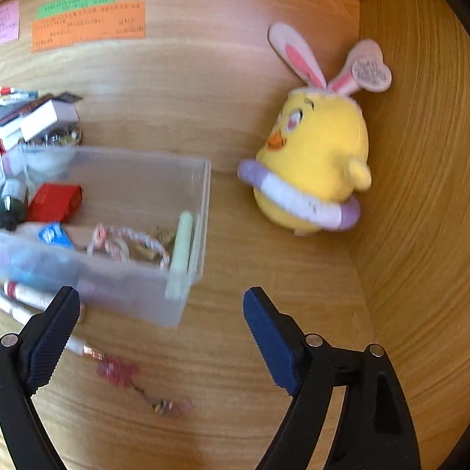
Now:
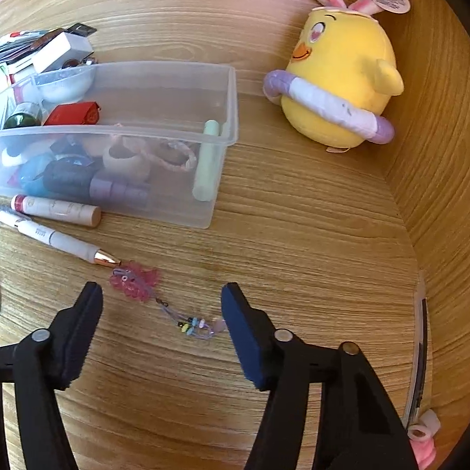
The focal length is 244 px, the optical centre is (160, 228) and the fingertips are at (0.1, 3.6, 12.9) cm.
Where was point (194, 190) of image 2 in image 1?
[167, 293]
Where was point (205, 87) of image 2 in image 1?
[182, 180]
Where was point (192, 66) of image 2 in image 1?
[171, 159]
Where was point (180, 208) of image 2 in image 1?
[154, 308]
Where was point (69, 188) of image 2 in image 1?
[58, 282]
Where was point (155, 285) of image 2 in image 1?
[133, 376]
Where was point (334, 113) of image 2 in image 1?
[300, 212]
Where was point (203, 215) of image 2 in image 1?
[175, 314]
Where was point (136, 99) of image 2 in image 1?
[117, 184]
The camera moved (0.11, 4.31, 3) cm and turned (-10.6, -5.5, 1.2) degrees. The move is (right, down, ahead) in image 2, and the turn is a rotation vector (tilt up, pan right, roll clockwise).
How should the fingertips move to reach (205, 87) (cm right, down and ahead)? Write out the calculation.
Match in image 1: (182, 180)
Lens distortion: too large to triangulate
Estimated depth ≈ 22.1 cm
Right of the camera ≈ 4.7 cm
Down from the camera ≈ -14.7 cm
From the fingertips = (right, down, depth) - fingertips = (4.7, -14.7, 22.1) - (0.1, 3.6, 12.9) = (4.6, -18.3, 9.2) cm
If I closed now, would that point be between the fingertips? no
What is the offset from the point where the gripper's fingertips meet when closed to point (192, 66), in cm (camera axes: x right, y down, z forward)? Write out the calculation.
Match in image 1: (171, 159)
Lens distortion: too large to triangulate
Estimated depth ≈ 20.6 cm
Right of the camera ≈ 3.3 cm
Down from the camera ≈ -16.4 cm
From the fingertips = (right, down, depth) - fingertips = (3.3, -16.4, 20.6) - (0.1, 3.6, 12.9) = (3.2, -20.0, 7.7) cm
If I closed now, would that point be between the fingertips? no
